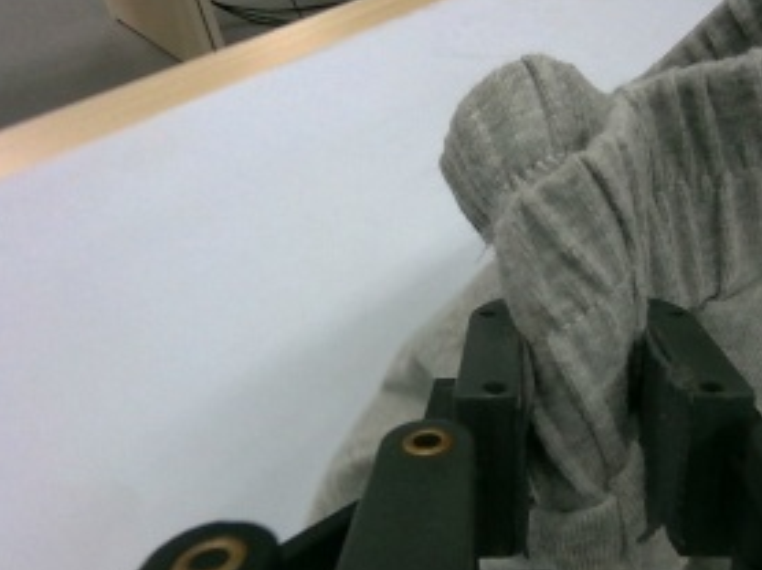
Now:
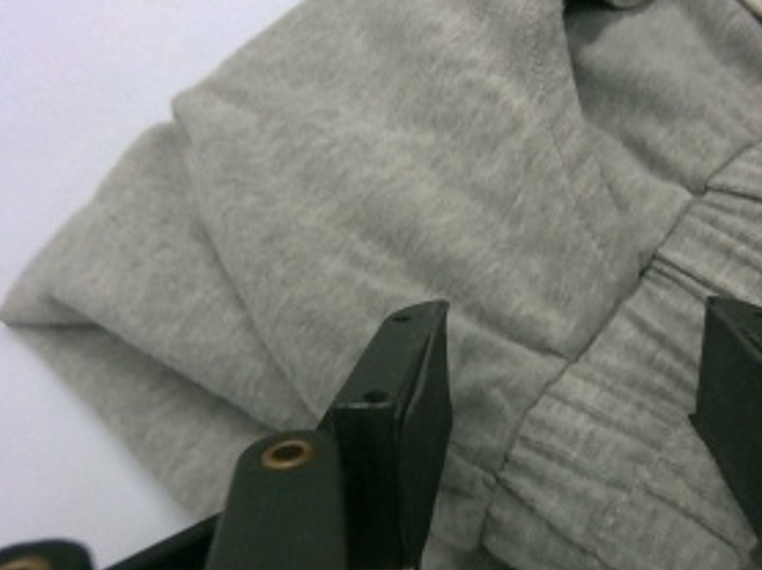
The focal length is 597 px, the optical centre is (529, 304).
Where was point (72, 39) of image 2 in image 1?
[274, 274]
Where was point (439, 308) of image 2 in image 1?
on the gripper
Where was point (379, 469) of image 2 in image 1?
on the gripper
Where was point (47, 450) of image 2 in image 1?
out of view
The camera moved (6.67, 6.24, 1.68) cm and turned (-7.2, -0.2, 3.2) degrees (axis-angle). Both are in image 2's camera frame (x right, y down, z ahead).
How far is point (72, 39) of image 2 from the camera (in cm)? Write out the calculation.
Match in image 1: (274, 274)
Lens distortion: small
Without the rotation = (274, 274) rotated by (7.2, 0.2, -3.2) degrees = (270, 213)
Disparity in x = 270 - 72 = 198 px
Pixels from centre = 270 - 529 = -259 px
Depth = (focal length · move right - pixels from centre · move ahead) / disparity = (597 · 6.67 - (-259) · 1.68) / 198 = (3981.99 - (-435.12)) / 198 = 4417.11 / 198 = 22.3 cm
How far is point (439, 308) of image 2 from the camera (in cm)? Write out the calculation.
Match in image 1: it moves with the camera, so can't triangulate
Estimated depth ≈ 9.8 cm
